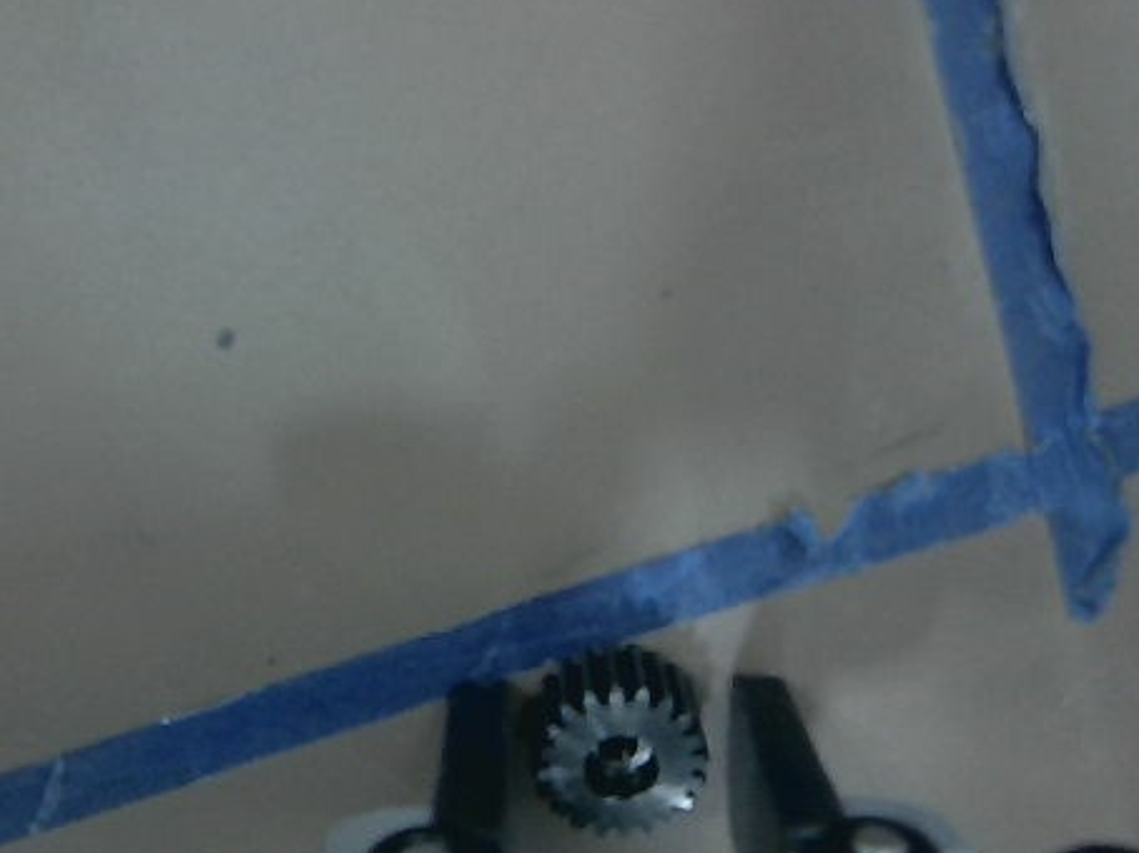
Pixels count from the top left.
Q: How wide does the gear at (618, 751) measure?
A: 2.1 cm
